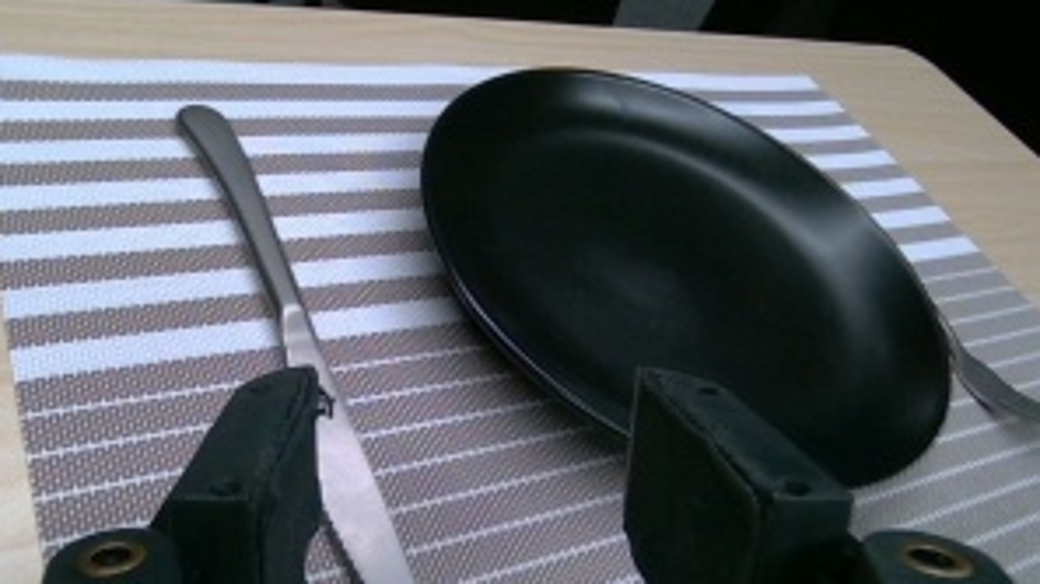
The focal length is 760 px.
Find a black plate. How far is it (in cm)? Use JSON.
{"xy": [670, 253], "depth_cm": 30.7}
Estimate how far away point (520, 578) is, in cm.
21.4
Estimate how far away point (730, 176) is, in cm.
33.7
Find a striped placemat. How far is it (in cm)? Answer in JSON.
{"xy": [110, 285], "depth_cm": 23.6}
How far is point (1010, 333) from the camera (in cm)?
35.4
